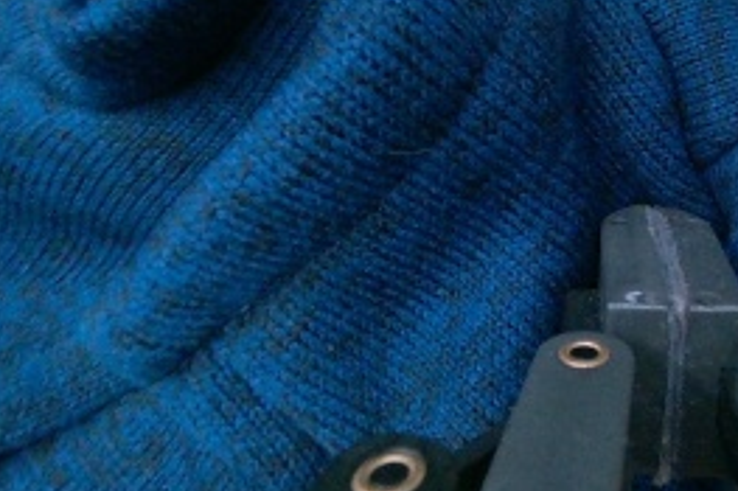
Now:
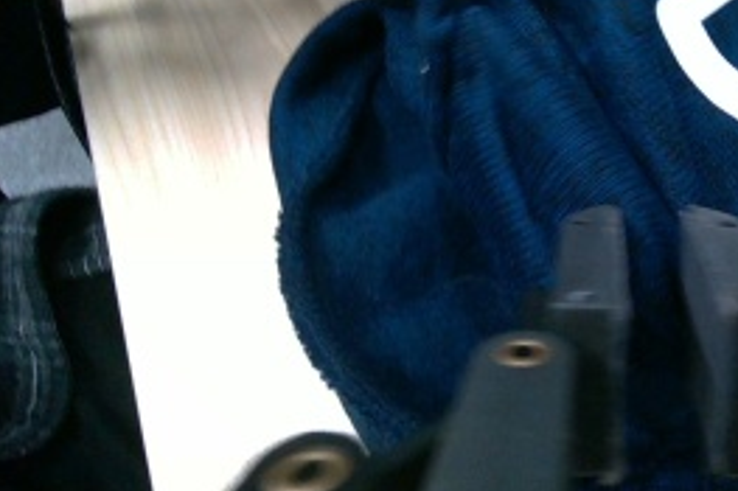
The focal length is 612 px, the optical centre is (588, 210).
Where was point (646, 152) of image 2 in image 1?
moved
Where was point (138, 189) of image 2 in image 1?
out of view
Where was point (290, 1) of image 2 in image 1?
out of view
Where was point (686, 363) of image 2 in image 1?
moved
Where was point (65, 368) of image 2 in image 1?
out of view
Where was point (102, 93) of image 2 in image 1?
out of view
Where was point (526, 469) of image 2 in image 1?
on the gripper
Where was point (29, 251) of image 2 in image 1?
out of view
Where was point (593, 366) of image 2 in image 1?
on the gripper
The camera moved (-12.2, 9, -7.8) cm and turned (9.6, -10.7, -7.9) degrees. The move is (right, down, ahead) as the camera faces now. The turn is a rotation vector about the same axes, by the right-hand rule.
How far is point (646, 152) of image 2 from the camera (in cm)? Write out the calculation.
In image 1: it moved, so can't triangulate
Depth ≈ 13.2 cm
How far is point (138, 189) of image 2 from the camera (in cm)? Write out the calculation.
In image 1: out of view, so can't triangulate
Depth ≈ 22.6 cm
